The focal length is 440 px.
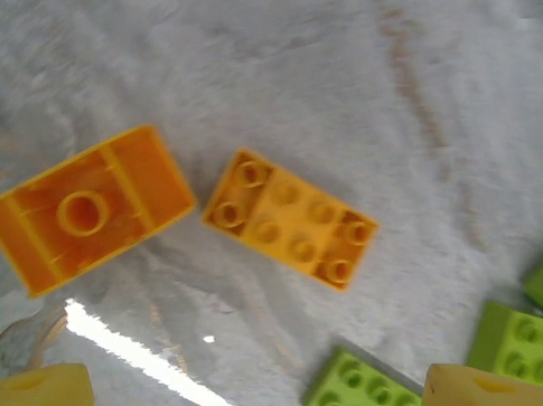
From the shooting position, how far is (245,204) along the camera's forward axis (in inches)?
6.41

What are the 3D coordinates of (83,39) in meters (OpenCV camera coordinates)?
(-0.070, -0.061, 0.163)

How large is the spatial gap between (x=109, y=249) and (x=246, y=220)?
0.169 feet

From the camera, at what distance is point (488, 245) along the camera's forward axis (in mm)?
209

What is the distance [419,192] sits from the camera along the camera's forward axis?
19.9cm

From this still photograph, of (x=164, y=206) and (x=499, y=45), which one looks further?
(x=499, y=45)

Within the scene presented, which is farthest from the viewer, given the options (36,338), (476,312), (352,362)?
(476,312)

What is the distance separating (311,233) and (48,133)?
10.6 cm

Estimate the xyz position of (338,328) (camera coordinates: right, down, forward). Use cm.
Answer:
(3.0, 5.6, 19.4)

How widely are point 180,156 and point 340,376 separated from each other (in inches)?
4.45

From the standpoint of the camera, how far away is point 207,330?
180mm

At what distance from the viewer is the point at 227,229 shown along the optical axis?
0.530 ft

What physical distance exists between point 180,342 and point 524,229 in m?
0.168

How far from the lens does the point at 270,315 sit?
186mm

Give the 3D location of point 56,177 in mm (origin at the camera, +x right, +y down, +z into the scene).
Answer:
(-63, -8, 126)

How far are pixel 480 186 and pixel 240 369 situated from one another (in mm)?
137

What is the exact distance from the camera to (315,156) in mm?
187

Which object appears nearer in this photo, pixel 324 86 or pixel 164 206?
pixel 164 206

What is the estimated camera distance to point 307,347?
191 mm

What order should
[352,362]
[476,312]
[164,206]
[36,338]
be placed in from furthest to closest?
[476,312] → [352,362] → [36,338] → [164,206]

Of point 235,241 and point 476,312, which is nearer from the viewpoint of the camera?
point 235,241

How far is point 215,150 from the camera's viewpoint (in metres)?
0.177

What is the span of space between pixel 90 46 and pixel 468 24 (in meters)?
0.160
